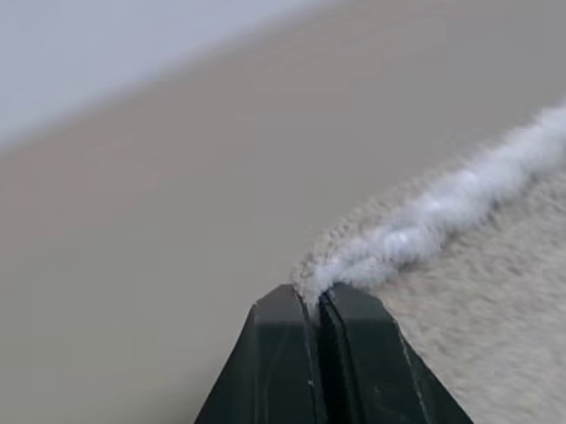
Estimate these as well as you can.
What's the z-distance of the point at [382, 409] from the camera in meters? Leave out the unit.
0.065

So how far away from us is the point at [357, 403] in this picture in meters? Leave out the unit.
0.065

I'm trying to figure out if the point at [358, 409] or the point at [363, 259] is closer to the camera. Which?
point at [358, 409]

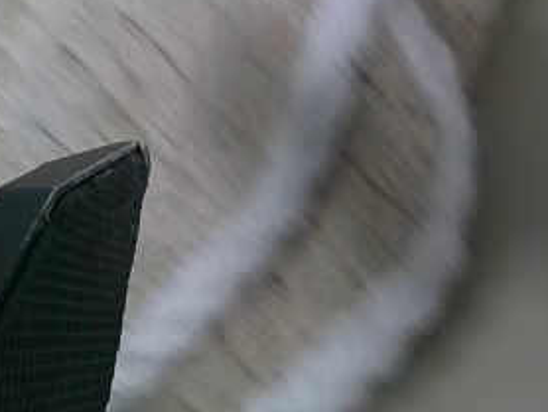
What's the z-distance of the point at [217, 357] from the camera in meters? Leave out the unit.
0.130

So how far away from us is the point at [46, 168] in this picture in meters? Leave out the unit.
0.088

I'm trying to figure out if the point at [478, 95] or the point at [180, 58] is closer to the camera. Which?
point at [478, 95]

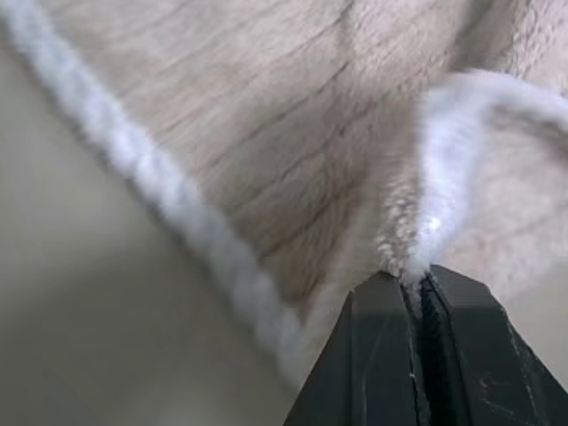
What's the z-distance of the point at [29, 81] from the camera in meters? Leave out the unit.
0.151

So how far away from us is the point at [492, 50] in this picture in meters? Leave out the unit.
0.153

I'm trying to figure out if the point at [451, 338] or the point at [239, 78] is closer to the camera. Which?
point at [451, 338]

